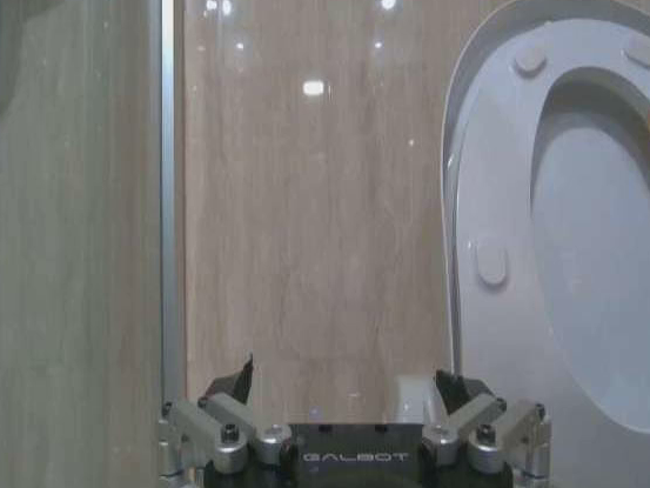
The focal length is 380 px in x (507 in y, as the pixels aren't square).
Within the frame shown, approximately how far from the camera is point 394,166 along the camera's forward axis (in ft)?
2.434

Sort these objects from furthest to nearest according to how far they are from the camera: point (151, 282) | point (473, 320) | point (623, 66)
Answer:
point (151, 282), point (623, 66), point (473, 320)

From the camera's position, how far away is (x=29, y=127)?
0.714m

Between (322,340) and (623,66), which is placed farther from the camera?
(322,340)

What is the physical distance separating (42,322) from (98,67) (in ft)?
1.189

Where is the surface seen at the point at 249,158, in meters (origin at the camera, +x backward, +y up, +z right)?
(-0.733, 0.120, -0.144)

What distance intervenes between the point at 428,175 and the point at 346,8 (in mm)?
295

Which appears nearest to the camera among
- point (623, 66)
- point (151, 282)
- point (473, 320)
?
point (473, 320)

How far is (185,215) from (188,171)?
6.4 centimetres

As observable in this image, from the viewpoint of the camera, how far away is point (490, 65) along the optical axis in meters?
0.483

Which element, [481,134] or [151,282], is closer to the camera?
[481,134]

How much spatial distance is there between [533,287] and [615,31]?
0.971 feet

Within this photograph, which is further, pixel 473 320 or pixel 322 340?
pixel 322 340

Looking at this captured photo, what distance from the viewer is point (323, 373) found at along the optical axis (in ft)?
2.265

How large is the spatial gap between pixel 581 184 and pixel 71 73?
84.7cm

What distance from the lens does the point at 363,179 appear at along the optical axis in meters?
0.738

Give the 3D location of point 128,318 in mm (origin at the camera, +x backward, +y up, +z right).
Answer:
(-675, -99, -347)

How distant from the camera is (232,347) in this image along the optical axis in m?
0.688

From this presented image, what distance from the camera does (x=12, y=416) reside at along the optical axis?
26.57 inches

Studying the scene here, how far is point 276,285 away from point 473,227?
0.398 m

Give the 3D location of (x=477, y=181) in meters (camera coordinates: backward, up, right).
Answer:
(-0.422, 0.051, 0.167)

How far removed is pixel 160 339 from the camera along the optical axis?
2.108 ft

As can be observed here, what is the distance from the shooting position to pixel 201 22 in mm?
757
